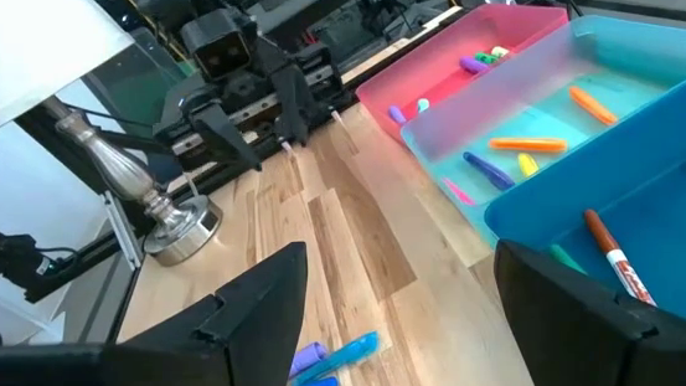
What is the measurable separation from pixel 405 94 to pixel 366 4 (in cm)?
357.9

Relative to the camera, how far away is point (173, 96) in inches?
55.16

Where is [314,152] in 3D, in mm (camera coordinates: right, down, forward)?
(-47, -70, 684)

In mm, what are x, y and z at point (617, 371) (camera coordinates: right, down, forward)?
(43, 28, 60)

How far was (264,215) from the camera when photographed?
614 millimetres

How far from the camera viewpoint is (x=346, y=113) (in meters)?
0.732

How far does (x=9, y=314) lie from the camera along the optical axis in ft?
8.484

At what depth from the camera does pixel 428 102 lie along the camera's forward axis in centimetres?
60.4

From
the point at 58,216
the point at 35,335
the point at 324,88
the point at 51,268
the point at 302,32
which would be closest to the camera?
the point at 324,88

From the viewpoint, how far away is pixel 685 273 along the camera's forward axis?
9.98 inches

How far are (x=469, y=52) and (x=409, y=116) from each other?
147 millimetres

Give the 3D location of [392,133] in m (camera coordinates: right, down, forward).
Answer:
(0.071, -0.085, 0.567)

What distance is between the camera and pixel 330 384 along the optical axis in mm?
332

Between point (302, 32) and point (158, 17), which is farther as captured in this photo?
point (302, 32)

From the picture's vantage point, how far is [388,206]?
47.5 centimetres

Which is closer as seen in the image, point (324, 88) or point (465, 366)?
point (465, 366)

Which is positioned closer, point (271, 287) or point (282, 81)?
point (271, 287)

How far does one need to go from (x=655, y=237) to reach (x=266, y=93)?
350 mm

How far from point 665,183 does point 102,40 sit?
0.624 m

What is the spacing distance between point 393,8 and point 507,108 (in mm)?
3768

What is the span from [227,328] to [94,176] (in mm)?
760

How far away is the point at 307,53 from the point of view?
38.7cm

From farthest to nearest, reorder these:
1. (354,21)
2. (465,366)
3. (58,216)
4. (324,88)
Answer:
(354,21), (58,216), (324,88), (465,366)
